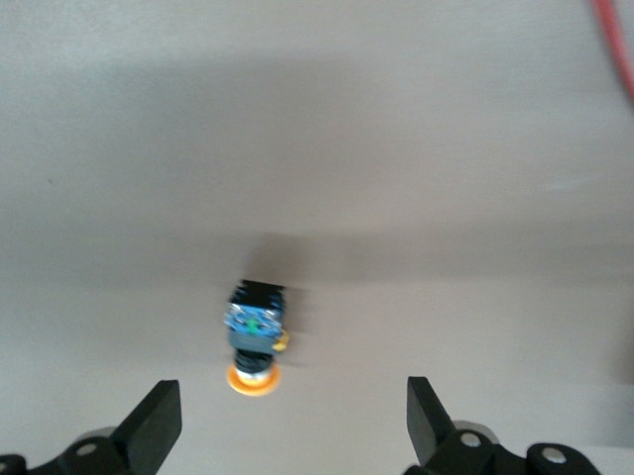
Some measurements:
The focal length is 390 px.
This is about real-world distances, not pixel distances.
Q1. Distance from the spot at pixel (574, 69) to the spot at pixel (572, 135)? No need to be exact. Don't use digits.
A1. three centimetres

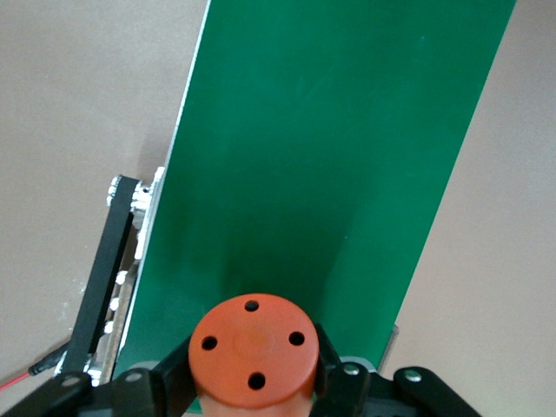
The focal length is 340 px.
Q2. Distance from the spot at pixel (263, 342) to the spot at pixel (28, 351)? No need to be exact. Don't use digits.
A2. twenty centimetres

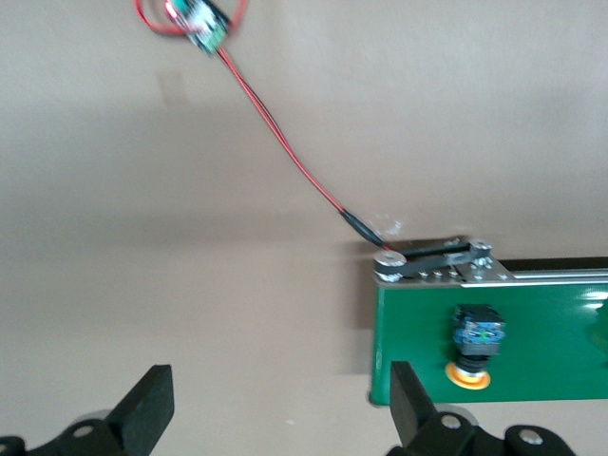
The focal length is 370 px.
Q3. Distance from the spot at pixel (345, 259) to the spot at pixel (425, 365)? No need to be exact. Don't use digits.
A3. fourteen centimetres

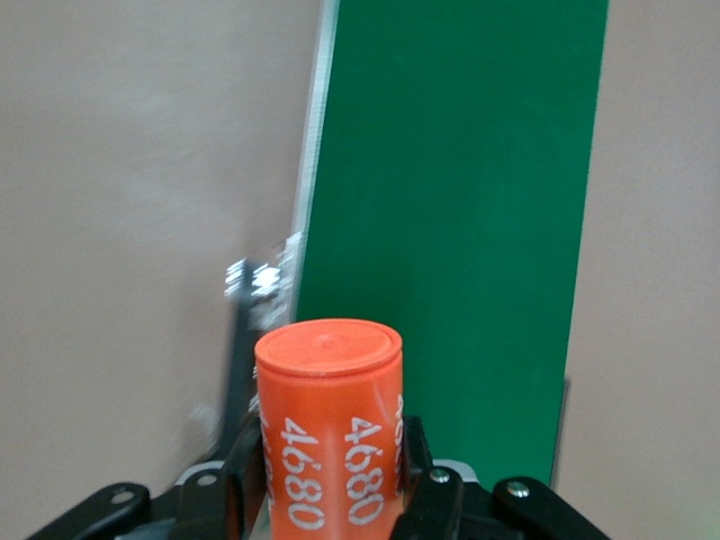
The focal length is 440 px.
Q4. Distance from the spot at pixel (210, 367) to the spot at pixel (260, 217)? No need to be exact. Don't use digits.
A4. nine centimetres

